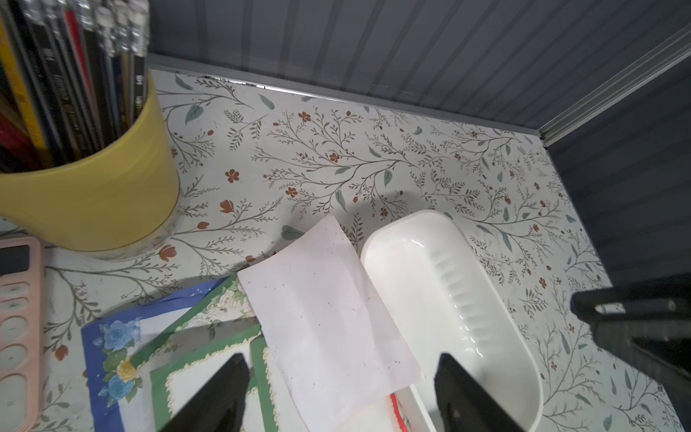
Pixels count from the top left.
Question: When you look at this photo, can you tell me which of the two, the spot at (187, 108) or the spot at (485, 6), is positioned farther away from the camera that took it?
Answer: the spot at (485, 6)

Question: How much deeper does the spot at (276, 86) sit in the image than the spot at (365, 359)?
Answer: 146 millimetres

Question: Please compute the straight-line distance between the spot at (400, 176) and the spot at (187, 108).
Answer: 315 millimetres

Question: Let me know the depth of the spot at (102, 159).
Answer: 133 millimetres

